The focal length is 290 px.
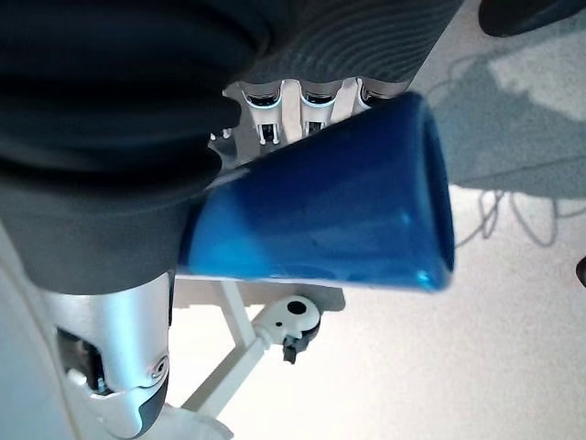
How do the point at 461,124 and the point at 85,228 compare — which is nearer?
the point at 85,228

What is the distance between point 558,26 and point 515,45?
2.07 inches

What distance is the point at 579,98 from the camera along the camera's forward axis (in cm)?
36.5

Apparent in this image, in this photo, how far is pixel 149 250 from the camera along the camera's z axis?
0.09 metres

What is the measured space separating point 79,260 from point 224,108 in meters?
0.05

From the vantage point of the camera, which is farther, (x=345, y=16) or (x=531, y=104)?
(x=531, y=104)

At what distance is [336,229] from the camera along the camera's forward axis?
0.08 metres

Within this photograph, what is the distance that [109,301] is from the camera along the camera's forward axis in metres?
0.10

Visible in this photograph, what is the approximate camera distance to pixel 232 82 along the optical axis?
7.0 cm

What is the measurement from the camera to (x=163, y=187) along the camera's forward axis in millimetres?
65

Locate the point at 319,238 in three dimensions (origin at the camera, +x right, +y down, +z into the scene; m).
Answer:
(0.011, 0.001, 0.080)

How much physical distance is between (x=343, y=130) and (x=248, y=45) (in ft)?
0.09

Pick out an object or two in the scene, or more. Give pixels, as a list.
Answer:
- blue plastic crank handle (320, 211)

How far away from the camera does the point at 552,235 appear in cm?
42.3

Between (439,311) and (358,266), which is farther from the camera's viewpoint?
(439,311)

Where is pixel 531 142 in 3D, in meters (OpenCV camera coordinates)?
(0.348, -0.126, 0.398)

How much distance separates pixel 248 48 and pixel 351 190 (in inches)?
1.57

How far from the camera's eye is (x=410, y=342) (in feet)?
1.79
